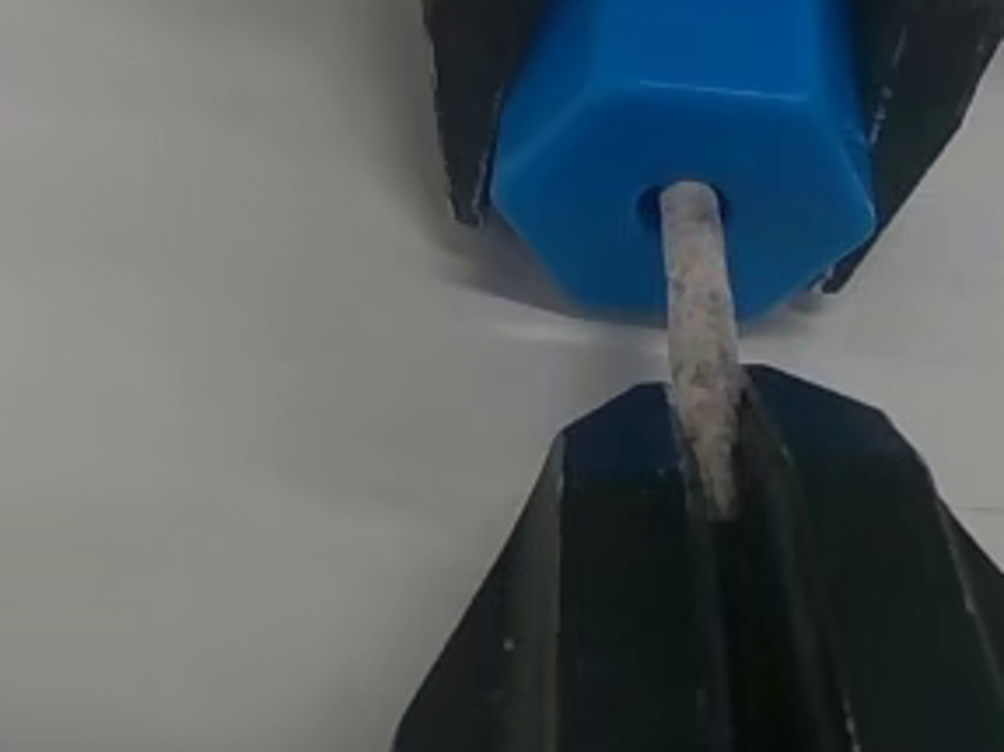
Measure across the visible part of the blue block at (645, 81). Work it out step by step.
True span ≈ 2.7 cm
Opposite edges: (511, 78), (854, 88)
Apparent span = √((854 − 511)² + (88 − 78)²) = 343 px
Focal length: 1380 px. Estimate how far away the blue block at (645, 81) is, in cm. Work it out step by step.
Distance = focal length × true span / apparent span = 1380 × 2.7 / 343 = 10.9 cm
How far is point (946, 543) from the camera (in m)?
0.070
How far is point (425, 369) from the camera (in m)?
0.118
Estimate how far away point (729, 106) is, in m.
0.102
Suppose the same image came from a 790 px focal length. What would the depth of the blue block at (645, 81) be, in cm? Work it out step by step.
Distance = focal length × true span / apparent span = 790 × 2.7 / 343 = 6.2 cm
